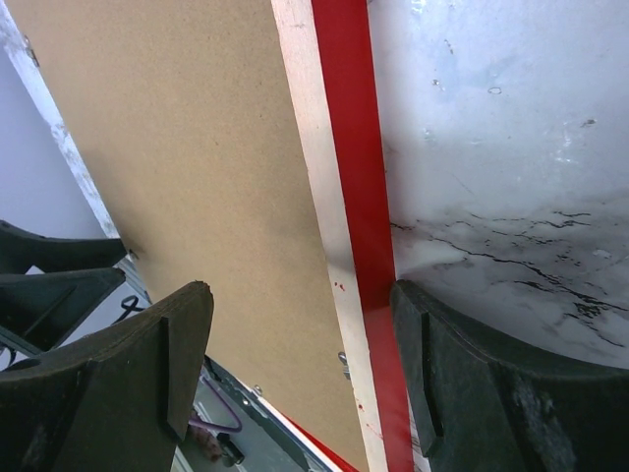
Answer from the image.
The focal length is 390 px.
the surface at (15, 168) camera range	25.1 inches
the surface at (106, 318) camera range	26.2 inches
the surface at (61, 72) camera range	11.5 inches
